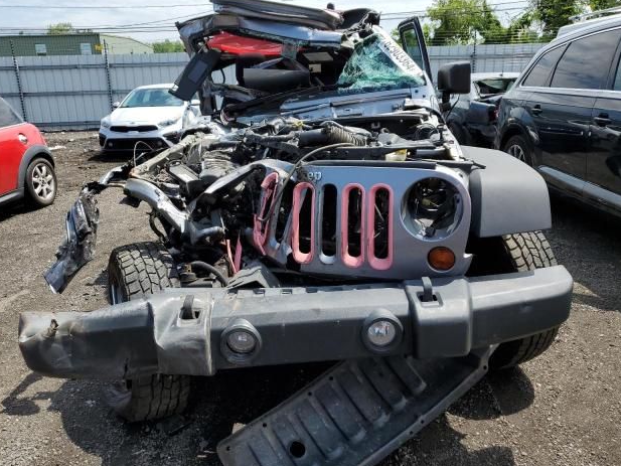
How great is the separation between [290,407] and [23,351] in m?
1.09

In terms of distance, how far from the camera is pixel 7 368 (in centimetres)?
329

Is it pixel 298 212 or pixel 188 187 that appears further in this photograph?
pixel 188 187

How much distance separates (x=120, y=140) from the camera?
1084 centimetres

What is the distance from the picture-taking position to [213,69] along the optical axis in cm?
473

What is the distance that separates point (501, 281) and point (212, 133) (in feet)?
9.44

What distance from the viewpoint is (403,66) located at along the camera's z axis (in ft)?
13.3

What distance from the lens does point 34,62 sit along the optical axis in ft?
56.2

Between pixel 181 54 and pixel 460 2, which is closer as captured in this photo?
pixel 181 54

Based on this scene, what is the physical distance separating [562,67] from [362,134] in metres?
3.27

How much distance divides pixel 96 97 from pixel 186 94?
14387 mm

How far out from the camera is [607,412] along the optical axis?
8.79 feet

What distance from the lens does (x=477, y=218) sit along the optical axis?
7.25ft

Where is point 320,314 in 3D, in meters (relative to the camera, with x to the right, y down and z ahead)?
(0.04, 0.29, 1.93)

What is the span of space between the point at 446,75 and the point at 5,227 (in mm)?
5594

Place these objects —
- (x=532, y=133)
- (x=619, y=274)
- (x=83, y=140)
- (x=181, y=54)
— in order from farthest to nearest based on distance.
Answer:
(x=181, y=54), (x=83, y=140), (x=532, y=133), (x=619, y=274)

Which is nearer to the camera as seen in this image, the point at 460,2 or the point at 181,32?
the point at 181,32

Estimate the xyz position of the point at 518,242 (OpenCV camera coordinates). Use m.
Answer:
(1.02, 0.04, 2.62)

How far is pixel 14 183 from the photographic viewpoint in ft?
22.3

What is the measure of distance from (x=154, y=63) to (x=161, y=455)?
55.2 ft

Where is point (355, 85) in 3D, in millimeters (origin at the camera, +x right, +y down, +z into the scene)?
(351, -1147, 4130)

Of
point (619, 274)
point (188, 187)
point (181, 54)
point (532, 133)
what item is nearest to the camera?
point (188, 187)

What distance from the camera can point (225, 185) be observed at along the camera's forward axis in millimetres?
2812
